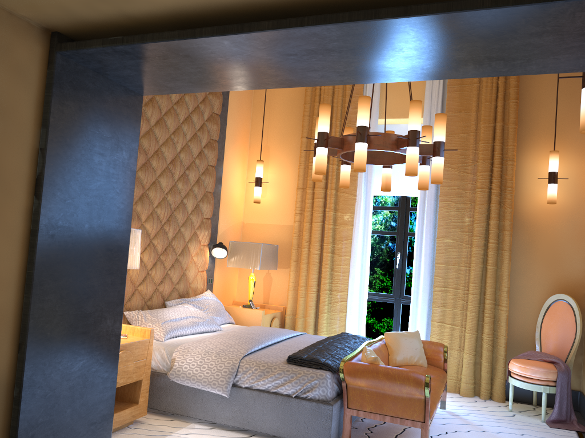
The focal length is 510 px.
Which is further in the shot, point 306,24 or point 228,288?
point 228,288

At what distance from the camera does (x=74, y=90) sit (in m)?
2.25

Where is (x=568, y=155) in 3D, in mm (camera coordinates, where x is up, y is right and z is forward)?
(766, 2841, 5220)

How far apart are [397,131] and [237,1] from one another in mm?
4593

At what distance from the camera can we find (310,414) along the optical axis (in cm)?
346

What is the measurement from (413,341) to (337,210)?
1886 mm

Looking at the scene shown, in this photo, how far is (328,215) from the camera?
5905 mm

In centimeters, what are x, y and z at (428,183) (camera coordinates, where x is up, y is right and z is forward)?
(38, 112, 417)

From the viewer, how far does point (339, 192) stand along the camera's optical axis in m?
5.92

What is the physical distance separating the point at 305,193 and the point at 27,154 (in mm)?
4193

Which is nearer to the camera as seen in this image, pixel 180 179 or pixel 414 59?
pixel 414 59

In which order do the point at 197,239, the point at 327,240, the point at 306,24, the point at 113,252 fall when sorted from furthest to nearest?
1. the point at 327,240
2. the point at 197,239
3. the point at 113,252
4. the point at 306,24

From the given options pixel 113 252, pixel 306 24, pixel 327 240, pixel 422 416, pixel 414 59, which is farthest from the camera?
pixel 327 240

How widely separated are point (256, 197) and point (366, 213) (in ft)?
4.48

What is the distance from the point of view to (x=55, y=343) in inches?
87.6

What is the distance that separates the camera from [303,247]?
596cm

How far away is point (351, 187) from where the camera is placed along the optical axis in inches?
231

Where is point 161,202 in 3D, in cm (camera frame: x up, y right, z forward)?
(26, -124, 480)

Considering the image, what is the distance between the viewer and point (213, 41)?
191cm

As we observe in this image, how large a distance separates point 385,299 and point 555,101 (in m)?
2.82

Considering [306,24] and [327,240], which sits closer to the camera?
[306,24]

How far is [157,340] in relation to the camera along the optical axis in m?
4.17

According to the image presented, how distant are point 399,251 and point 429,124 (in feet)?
4.95
